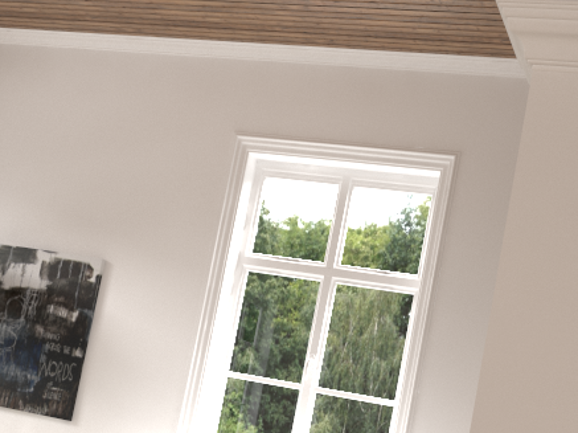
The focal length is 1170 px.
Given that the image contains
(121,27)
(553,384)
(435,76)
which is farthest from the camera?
(121,27)

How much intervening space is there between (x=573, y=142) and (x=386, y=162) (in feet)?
12.2

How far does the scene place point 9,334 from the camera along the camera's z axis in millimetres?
6510

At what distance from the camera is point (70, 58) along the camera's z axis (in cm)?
685

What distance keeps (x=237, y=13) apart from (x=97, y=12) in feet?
2.83

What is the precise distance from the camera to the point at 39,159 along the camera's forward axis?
6761 mm

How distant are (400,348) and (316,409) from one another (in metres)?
0.54

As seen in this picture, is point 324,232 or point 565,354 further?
point 324,232

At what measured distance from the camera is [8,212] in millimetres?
6745

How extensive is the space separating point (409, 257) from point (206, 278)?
3.52 ft

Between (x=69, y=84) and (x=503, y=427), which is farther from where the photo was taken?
(x=69, y=84)

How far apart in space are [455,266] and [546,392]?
3.56 m

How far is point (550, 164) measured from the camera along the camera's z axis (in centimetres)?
241

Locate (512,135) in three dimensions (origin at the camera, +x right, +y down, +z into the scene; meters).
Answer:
(1.10, -0.39, 5.92)

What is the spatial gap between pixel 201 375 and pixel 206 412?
0.23 meters

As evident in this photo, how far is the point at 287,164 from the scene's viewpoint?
255 inches

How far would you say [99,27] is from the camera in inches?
261

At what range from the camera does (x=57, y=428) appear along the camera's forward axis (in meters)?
6.32

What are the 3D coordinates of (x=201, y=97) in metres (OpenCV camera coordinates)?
(-0.48, -0.65, 6.52)

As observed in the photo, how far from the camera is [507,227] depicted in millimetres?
2403

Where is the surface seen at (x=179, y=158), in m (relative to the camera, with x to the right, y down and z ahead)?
(-0.61, -0.32, 6.48)

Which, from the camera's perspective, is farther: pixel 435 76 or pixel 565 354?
pixel 435 76

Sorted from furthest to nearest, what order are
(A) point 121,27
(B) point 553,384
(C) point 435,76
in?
(A) point 121,27 → (C) point 435,76 → (B) point 553,384
